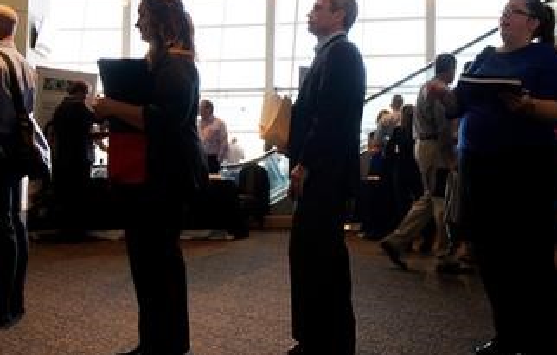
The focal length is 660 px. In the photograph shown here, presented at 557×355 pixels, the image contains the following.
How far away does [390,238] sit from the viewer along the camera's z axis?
5309 millimetres

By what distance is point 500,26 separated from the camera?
270 centimetres

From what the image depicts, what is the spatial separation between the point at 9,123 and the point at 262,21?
1568cm

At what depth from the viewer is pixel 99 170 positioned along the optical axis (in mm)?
7925

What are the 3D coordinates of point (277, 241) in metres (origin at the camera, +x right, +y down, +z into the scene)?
(0.02, 0.70, 7.34)

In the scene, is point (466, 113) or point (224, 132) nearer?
point (466, 113)

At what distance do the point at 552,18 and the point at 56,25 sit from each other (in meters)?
19.3

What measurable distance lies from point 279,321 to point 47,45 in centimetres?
852

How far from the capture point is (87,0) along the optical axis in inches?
796

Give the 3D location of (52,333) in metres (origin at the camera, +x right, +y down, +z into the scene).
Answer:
(-1.05, 0.73, 3.35)

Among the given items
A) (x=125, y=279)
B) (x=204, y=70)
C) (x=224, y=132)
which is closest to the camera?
(x=125, y=279)

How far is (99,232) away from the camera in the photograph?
25.5 feet

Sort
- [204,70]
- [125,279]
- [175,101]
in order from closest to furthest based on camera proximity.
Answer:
[175,101] < [125,279] < [204,70]

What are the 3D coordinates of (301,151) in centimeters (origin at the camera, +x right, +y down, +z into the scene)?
(10, -10, 250)

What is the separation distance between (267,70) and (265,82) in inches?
12.8

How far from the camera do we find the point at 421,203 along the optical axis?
17.5 ft

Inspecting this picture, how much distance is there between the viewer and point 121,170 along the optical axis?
2.65 m

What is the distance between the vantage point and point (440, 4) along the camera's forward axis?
17142 millimetres

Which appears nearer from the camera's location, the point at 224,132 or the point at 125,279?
the point at 125,279

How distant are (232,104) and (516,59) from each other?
639 inches

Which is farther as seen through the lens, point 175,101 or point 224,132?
point 224,132

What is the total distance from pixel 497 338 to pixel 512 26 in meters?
1.31
